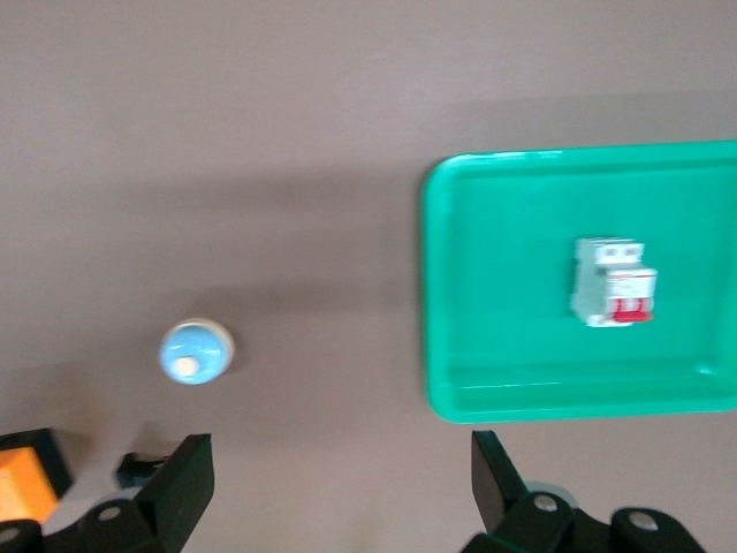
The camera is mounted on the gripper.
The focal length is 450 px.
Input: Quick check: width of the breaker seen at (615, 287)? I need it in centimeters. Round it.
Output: ~7 cm
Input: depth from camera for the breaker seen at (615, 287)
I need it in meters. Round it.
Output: ~0.36 m
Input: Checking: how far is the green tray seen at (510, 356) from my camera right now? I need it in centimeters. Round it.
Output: ~46 cm
